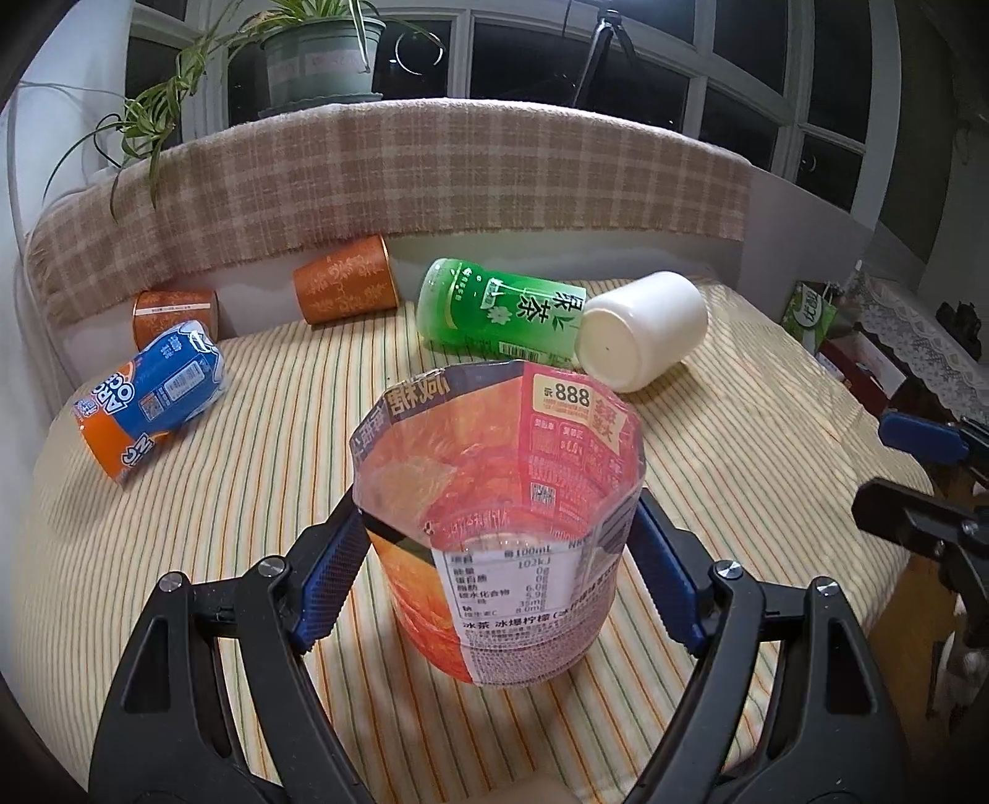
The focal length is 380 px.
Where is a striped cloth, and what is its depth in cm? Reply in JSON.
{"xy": [760, 450], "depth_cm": 22.8}
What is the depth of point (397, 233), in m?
0.325
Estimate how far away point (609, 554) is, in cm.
8.2
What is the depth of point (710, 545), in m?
0.172
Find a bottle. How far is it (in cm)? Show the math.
Pixel: (475, 308)
Edges: (419, 295), (577, 331)
Span in pixels = sqrt((577 - 419)^2 + (331 - 295)^2) = 162 px
Real span: about 11.1 cm
Distance = focal length * real span / span in pixels = 380 * 11.1 / 162 = 26.0 cm
